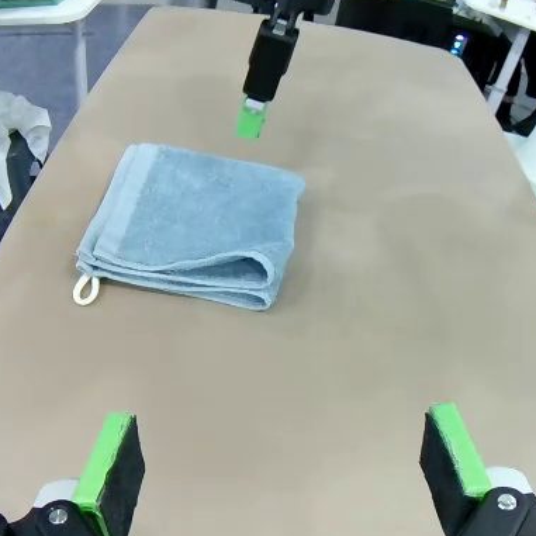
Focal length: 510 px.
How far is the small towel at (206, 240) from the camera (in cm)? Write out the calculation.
Actual size ≈ 18.3 cm
Endpoints: (93, 220), (288, 255)
Size in the image = √((288 − 93)² + (255 − 220)²) = 198 px
Distance from the camera = focal length × actual size ÷ size in the image = 510 × 18.3 ÷ 198 = 47.1 cm
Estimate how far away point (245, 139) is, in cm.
58.2
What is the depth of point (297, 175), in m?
0.553
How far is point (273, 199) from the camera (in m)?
0.517
